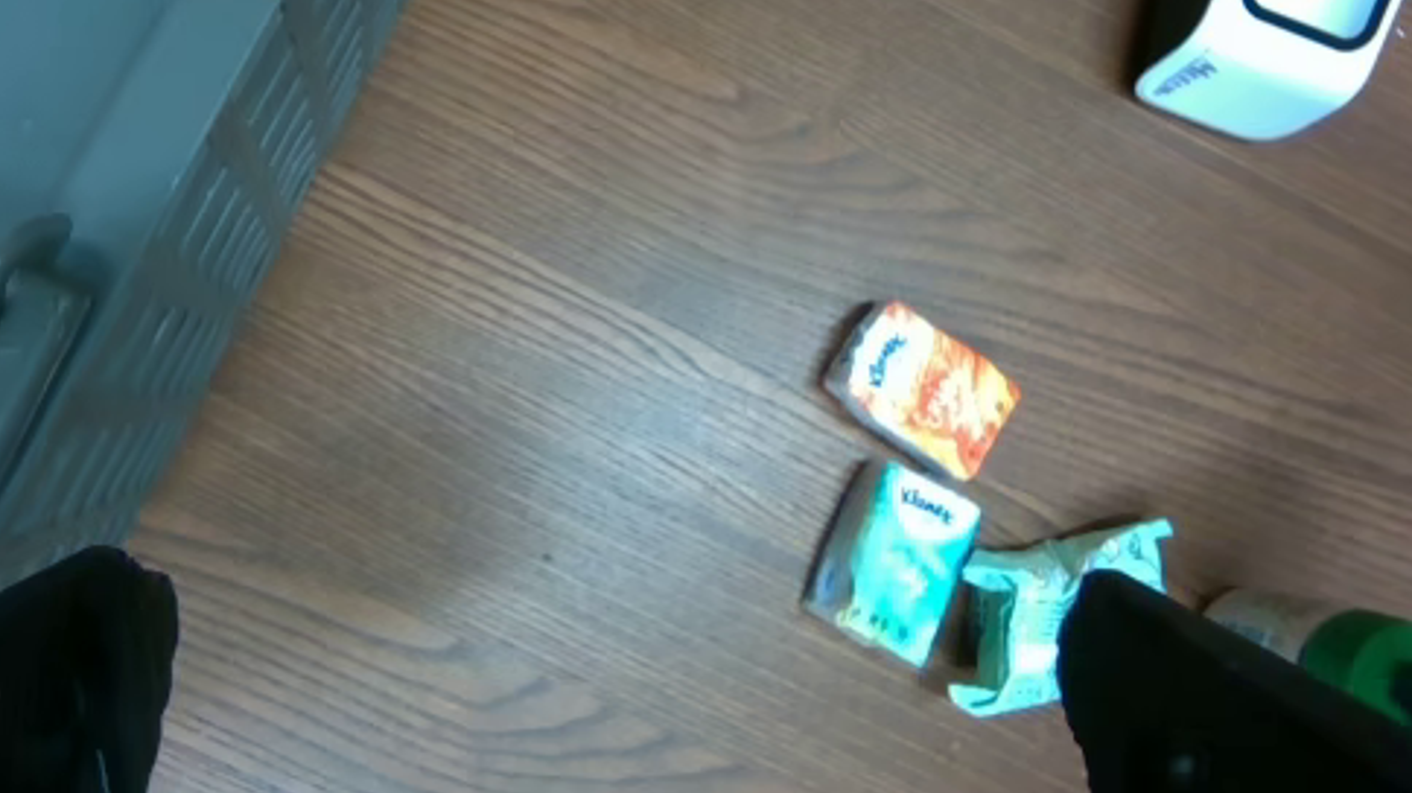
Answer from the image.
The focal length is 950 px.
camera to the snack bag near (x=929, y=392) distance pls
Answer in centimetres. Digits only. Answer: 42.2
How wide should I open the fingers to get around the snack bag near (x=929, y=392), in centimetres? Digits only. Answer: 5.3
